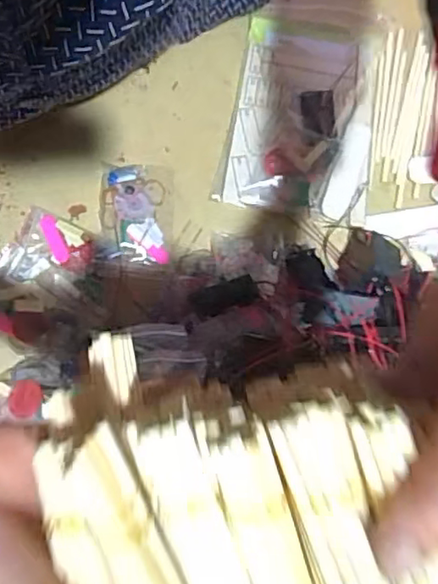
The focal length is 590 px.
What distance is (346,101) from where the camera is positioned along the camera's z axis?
609mm

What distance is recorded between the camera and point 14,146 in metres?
0.568

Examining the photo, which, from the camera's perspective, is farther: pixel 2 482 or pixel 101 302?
pixel 101 302

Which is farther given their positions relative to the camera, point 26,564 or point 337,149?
point 337,149

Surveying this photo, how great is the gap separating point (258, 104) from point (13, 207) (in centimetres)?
27.4

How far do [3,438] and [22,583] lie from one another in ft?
0.186

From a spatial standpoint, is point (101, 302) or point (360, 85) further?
point (360, 85)

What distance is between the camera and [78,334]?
54.1 cm

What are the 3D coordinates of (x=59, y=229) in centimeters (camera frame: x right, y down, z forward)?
(-15.5, -6.3, 55.3)

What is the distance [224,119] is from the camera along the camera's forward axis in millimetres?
601

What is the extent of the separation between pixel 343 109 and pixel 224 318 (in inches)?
10.06

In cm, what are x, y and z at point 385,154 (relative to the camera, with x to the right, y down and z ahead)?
(16.7, -14.5, 61.8)

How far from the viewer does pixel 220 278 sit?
21.57 inches

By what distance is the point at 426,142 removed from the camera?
0.623 m

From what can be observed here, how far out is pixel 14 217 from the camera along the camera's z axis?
1.843 ft

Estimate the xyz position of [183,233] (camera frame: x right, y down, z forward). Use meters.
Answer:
(-0.037, -0.062, 0.584)

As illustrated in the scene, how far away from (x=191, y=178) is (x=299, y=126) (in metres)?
0.121

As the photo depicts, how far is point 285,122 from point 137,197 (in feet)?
0.558

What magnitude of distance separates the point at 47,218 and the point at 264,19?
31.6 cm

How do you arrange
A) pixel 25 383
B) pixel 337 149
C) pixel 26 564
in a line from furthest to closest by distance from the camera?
pixel 337 149, pixel 25 383, pixel 26 564

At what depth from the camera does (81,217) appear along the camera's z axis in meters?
0.570

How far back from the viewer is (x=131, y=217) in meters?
0.561

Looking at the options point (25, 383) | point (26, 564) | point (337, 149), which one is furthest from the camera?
point (337, 149)
